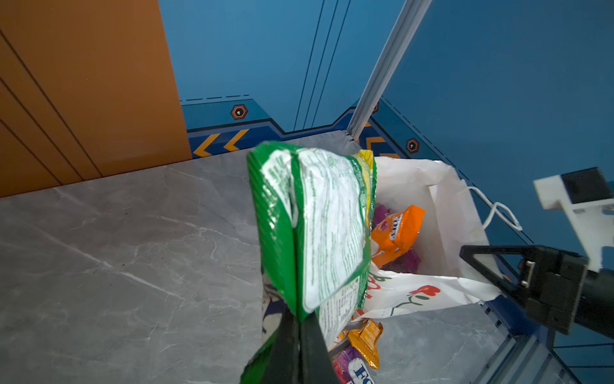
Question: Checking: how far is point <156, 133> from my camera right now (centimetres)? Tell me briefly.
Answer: Somewhere near 51.0 cm.

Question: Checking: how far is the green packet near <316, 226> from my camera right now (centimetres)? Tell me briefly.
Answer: Somewhere near 7.8 cm.

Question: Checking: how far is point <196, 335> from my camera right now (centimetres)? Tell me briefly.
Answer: Somewhere near 37.6 cm.

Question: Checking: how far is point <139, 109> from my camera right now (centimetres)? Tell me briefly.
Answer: Somewhere near 45.4 cm.

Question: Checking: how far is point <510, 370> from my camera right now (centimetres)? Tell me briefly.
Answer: Somewhere near 46.5 cm.

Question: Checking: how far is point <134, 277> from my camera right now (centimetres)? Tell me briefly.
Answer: Somewhere near 40.5 cm.

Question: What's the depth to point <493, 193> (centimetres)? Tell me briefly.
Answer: 52.6 cm, roughly.

